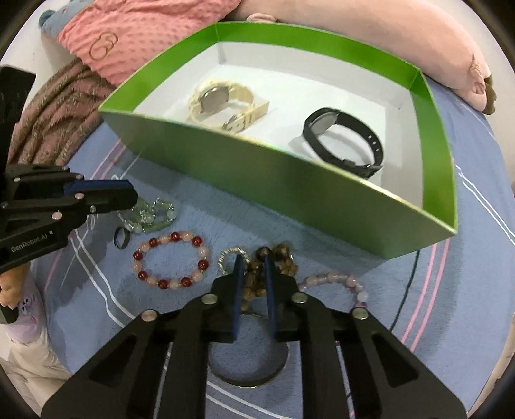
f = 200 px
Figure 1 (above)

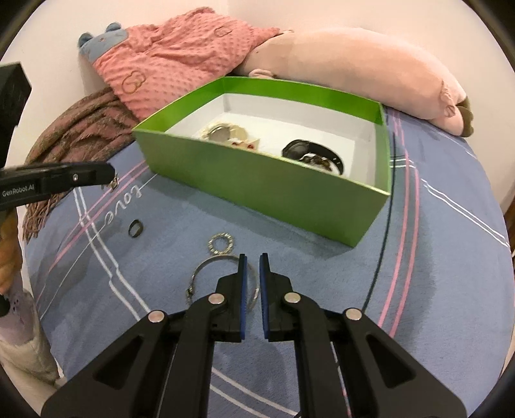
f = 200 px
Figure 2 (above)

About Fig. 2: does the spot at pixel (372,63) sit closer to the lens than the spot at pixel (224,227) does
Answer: Nope.
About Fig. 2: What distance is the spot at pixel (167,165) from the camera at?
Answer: It's about 8.6 in away.
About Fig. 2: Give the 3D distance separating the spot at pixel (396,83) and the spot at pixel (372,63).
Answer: Best guess: 2.8 in.
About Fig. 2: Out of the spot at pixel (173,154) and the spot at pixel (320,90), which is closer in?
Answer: Closer: the spot at pixel (173,154)
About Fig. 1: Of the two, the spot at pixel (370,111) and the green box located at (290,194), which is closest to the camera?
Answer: That would be the green box located at (290,194).
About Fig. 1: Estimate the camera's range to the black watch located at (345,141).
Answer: Around 6.7 in.
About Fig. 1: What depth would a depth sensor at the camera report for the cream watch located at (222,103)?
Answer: Roughly 7.4 in from the viewpoint.
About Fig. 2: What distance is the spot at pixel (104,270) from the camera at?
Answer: Depth: 6.4 in.
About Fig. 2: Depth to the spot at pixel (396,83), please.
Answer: Approximately 11.6 in.
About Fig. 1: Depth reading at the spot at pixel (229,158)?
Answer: The depth is 4.2 in.
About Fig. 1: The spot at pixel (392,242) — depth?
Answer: Depth: 4.0 in.
